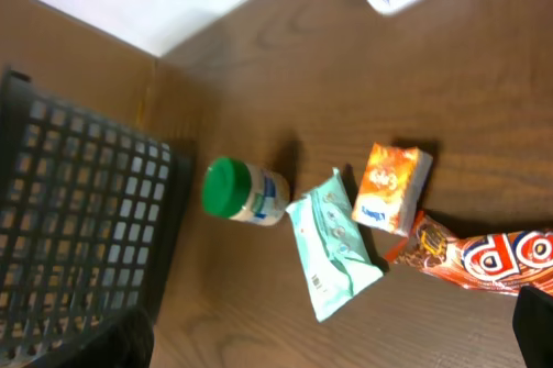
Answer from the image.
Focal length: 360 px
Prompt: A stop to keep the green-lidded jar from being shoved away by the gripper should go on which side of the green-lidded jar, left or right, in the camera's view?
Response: left

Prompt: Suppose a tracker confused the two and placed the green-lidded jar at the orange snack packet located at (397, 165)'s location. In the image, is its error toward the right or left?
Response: right

